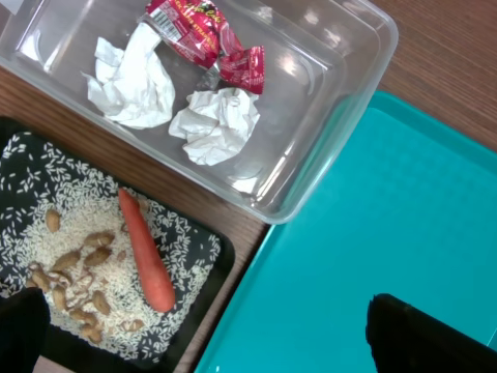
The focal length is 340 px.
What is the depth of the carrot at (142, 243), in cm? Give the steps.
Actual size ≈ 12.5 cm
Edge pixels: (125, 191), (165, 311)
Apparent size = sqrt((165 - 125)^2 + (311 - 191)^2) = 126 px
Depth = focal length * actual size / apparent size = 340 * 12.5 / 126 = 33.7 cm
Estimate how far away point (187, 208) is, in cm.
35.7
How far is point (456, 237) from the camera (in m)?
0.370
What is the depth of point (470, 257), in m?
0.372
